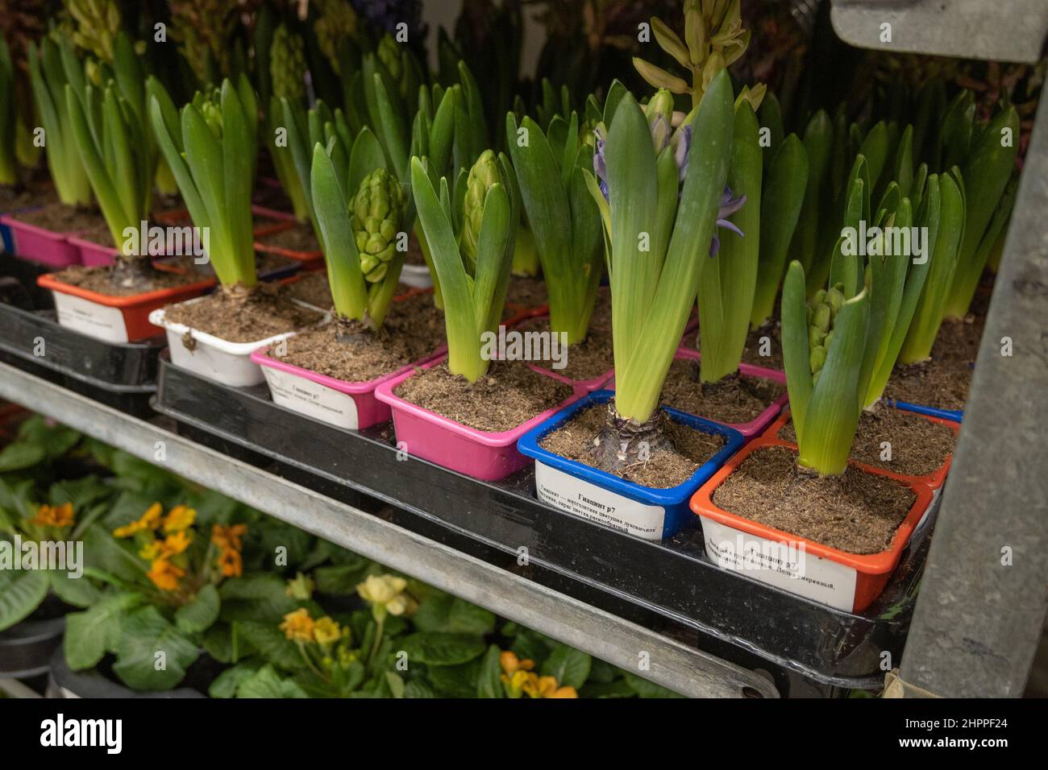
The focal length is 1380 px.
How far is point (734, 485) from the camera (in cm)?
55.7
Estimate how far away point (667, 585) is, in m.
0.559
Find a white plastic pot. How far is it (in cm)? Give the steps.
Location: (218, 350)
Edges: (168, 345), (327, 320)
Size in pixels = √((327 - 168)² + (345 - 320)²) = 161 px
Actual size ≈ 8.2 cm
Depth = focal length · actual size / size in pixels = 1380 · 8.2 / 161 = 70.3 cm
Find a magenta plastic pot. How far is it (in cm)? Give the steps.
Location: (457, 435)
Edges: (376, 397), (528, 460)
Size in pixels = √((528 - 376)² + (460 - 397)²) = 165 px
Actual size ≈ 7.3 cm
Depth = focal length · actual size / size in pixels = 1380 · 7.3 / 165 = 61.1 cm
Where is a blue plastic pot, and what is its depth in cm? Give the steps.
Location: (615, 490)
Edges: (535, 470), (701, 485)
Size in pixels = √((701 - 535)² + (485 - 470)²) = 167 px
Actual size ≈ 6.9 cm
Depth = focal length · actual size / size in pixels = 1380 · 6.9 / 167 = 57.0 cm
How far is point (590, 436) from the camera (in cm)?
59.5
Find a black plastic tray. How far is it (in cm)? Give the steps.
Location: (563, 539)
Edges: (160, 397), (898, 659)
Size in pixels = √((898 - 160)² + (659 - 397)²) = 783 px
Actual size ≈ 33.0 cm
Depth = focal length · actual size / size in pixels = 1380 · 33.0 / 783 = 58.2 cm
